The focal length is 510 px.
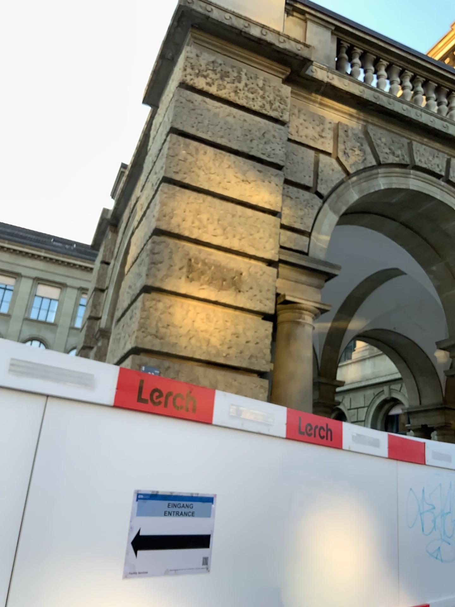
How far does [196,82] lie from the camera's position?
4816mm

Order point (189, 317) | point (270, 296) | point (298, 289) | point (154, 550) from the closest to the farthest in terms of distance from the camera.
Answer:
point (154, 550) → point (189, 317) → point (270, 296) → point (298, 289)

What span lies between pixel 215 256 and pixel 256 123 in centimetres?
153

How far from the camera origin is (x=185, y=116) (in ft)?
15.4

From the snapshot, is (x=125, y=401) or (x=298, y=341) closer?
(x=125, y=401)

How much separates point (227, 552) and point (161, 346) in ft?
6.54

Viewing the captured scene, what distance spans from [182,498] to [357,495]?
131cm

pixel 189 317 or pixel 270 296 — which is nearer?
pixel 189 317

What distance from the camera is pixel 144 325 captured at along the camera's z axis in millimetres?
4012

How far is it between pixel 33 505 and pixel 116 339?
8.62ft

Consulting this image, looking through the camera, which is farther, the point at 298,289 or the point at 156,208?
the point at 298,289

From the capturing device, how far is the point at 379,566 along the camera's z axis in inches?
115

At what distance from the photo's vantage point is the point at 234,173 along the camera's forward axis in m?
4.69

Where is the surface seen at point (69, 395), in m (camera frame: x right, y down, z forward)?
(-0.55, 0.34, 1.77)

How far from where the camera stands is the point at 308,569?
2.50 meters

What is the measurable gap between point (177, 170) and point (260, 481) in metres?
2.94

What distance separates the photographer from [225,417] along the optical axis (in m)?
2.27

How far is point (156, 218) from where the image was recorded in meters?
4.29

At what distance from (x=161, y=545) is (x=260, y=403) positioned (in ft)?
2.62

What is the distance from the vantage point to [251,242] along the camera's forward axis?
453cm

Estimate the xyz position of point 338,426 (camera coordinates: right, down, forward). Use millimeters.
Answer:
(632, 730, 2865)

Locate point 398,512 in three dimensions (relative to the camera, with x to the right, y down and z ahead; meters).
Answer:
(1.07, 1.34, 3.18)

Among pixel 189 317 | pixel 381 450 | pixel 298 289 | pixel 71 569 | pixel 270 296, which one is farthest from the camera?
pixel 298 289
